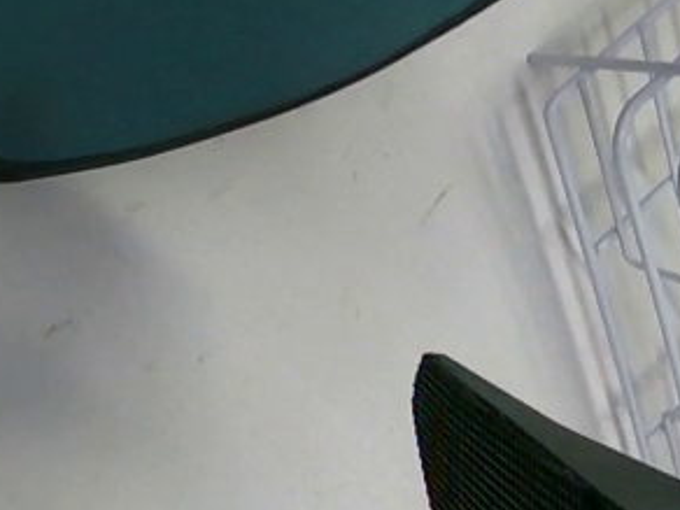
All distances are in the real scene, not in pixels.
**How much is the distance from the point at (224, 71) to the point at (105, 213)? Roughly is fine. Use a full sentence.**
As the crow flies, the point at (224, 71) to the point at (105, 213) is 2 in.

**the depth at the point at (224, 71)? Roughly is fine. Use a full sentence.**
Along the camera's viewing axis, the point at (224, 71) is 9 in out.

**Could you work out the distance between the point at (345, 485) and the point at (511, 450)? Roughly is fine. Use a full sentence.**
The distance from the point at (345, 485) to the point at (511, 450) is 9 in.

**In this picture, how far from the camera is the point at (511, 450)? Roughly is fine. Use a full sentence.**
The distance between the lens and the point at (511, 450) is 4 in.

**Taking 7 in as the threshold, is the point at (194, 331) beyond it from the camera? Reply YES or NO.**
YES

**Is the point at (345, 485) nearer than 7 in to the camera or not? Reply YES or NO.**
NO

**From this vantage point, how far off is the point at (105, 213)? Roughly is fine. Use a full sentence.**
The camera depth at the point at (105, 213) is 9 in.

